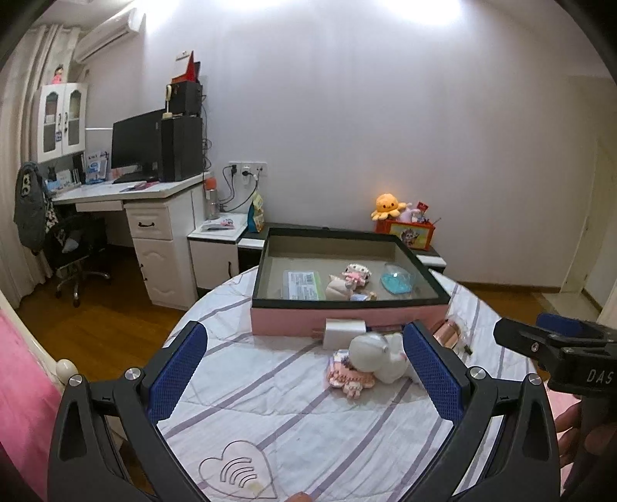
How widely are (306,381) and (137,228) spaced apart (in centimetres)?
120.8

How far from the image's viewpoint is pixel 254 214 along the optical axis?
4.350 feet

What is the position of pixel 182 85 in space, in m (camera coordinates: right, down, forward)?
(-0.658, -0.919, 0.928)

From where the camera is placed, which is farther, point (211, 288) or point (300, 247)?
point (211, 288)

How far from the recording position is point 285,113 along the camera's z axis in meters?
1.238

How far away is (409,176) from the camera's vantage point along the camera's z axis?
4.398 feet

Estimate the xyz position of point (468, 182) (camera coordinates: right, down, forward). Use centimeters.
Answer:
(114.4, -49.0, 130.0)

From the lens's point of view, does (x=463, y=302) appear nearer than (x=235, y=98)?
Yes

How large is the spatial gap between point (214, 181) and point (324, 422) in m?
1.425

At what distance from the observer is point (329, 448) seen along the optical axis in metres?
0.162

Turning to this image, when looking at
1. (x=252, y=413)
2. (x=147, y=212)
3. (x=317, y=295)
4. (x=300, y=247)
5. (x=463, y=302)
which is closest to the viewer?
(x=252, y=413)

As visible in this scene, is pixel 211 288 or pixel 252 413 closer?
pixel 252 413

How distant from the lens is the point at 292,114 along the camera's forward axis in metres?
1.238

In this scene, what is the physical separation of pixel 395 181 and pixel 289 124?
2.415ft

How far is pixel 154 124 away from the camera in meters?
1.125

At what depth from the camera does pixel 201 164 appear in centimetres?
130.6

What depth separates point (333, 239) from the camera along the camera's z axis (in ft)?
1.613

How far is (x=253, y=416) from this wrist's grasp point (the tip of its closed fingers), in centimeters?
14.5

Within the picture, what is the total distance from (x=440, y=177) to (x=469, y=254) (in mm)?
672

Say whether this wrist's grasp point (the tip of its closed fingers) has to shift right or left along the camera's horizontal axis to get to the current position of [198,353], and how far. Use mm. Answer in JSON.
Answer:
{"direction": "left", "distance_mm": 47}

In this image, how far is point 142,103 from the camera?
1.196m

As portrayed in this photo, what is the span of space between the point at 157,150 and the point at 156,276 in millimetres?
713

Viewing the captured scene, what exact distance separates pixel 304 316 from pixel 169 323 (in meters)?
1.213

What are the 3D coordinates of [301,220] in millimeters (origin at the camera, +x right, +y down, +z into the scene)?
(-10, -214, 1529)

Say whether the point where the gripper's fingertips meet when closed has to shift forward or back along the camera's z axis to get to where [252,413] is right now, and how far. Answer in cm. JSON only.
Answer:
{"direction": "forward", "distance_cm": 6.1}

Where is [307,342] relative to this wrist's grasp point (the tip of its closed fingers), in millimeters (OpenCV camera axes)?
(7, 79, 160)

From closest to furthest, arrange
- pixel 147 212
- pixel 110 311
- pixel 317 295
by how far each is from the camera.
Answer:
pixel 317 295, pixel 147 212, pixel 110 311
